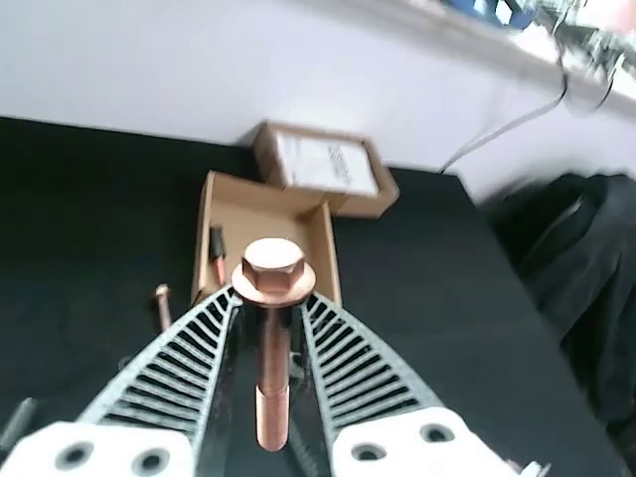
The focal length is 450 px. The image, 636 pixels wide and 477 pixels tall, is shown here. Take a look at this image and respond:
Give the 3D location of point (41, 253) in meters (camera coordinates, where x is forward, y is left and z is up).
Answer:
(0.430, 0.265, -0.012)

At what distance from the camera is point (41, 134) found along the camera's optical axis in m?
0.53

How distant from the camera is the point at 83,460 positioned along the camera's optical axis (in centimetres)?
7.2

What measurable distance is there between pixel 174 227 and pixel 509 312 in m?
0.51

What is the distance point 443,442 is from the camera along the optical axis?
0.08 metres

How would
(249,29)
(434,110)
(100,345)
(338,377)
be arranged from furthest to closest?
(434,110), (249,29), (100,345), (338,377)

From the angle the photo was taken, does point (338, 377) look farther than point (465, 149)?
No

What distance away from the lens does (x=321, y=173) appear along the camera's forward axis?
2.091 feet

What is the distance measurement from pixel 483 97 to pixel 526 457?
538 millimetres

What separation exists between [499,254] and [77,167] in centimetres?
66.9

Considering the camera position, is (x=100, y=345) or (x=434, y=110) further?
(x=434, y=110)

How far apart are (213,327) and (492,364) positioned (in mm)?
574

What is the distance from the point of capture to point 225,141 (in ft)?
2.16

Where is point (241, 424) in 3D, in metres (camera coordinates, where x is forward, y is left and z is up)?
(0.421, 0.072, -0.172)

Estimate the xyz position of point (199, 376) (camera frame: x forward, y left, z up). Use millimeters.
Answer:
(96, 25, -29)

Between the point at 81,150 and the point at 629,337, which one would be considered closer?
the point at 81,150

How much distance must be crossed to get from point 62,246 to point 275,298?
405 millimetres

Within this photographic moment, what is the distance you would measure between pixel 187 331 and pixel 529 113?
2.812 ft

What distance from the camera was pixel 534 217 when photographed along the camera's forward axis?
1002 millimetres

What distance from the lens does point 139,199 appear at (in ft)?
1.72

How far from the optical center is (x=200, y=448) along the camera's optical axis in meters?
0.08

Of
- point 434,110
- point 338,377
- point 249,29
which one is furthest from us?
point 434,110

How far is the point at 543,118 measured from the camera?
83.5 cm
